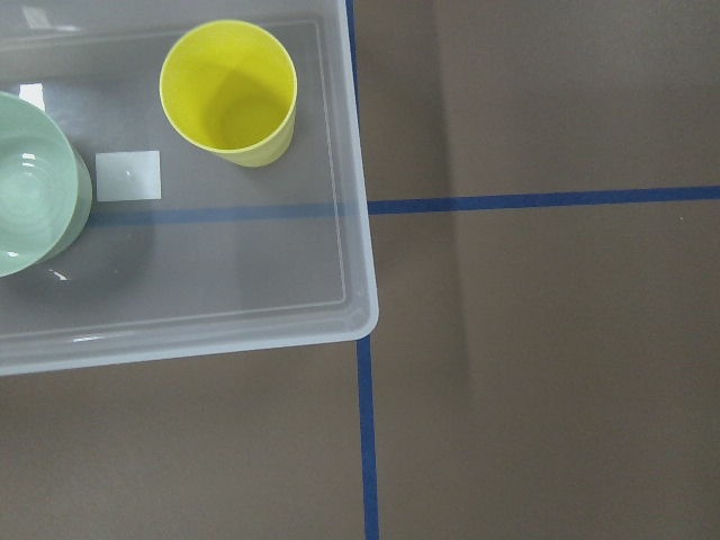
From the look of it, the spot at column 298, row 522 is 372 mm from the camera.
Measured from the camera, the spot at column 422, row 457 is 376 mm away.
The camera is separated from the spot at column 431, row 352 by 378 mm.
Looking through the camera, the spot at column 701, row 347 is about 385 mm away.
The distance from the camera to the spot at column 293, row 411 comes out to 374 mm.
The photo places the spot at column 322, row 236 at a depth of 377 mm.
